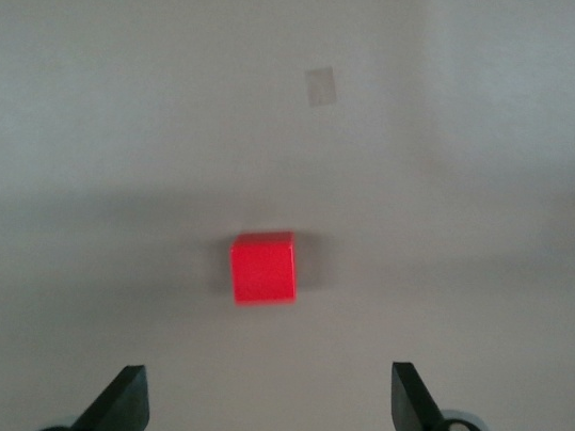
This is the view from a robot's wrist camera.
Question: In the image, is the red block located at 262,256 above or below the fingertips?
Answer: above

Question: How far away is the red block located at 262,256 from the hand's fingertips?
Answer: 16.0 centimeters

